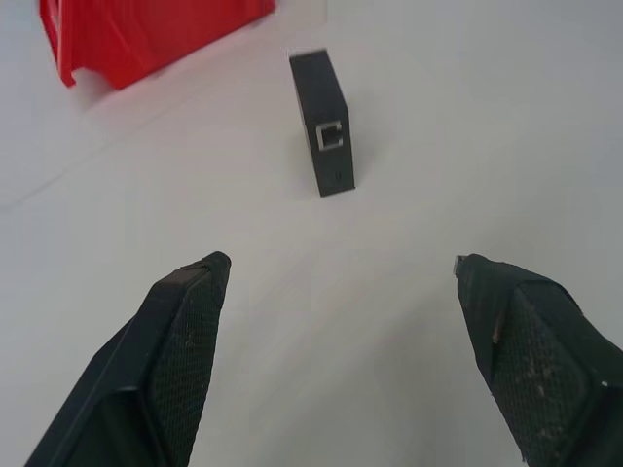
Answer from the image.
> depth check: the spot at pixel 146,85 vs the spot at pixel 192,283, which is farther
The spot at pixel 146,85
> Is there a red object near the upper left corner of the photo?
Yes, there is.
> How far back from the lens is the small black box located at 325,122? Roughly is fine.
16 cm
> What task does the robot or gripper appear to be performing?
Apparently picking up a black block
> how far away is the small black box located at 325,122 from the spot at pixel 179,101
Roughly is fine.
15 cm
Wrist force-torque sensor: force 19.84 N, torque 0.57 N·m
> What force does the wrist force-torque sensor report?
19.84 N
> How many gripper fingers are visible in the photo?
Two gripper fingers are visible.
